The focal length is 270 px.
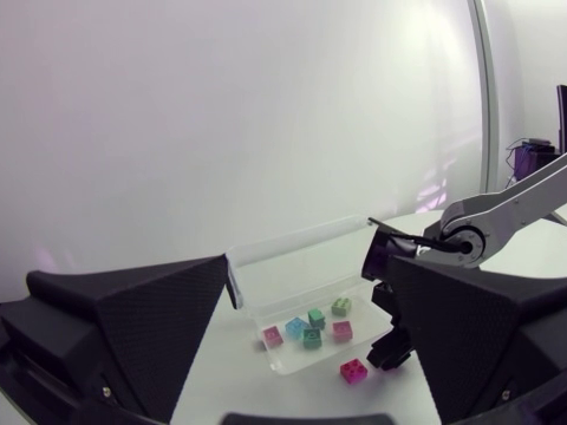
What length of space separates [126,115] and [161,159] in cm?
14.6

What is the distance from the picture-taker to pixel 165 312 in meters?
0.064

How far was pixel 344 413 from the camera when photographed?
0.960 feet

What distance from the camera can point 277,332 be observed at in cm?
45.5

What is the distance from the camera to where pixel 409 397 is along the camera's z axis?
291 mm

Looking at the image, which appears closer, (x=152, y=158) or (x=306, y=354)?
(x=306, y=354)

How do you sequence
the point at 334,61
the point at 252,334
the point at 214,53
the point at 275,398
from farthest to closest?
the point at 334,61 → the point at 214,53 → the point at 252,334 → the point at 275,398

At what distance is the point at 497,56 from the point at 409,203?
1.288 m

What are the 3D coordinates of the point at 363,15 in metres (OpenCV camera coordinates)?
(0.257, -0.661, 0.695)

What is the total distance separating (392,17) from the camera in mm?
736

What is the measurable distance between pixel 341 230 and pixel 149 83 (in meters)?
0.566

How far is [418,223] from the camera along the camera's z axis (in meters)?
0.846

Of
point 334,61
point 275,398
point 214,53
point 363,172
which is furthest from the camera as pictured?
point 363,172

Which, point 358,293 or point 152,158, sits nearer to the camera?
point 358,293

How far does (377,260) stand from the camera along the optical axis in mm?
284

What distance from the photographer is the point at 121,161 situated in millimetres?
568

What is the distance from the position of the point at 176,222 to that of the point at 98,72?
444mm

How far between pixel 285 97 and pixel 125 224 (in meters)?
0.548

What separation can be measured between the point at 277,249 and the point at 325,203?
1.258 ft

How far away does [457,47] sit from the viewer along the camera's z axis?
0.903 meters

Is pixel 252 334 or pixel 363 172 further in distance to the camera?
pixel 363 172

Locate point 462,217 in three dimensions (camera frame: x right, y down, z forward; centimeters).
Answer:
(18.4, 0.9, 23.3)

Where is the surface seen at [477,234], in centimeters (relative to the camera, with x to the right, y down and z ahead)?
(19.9, 2.7, 22.3)
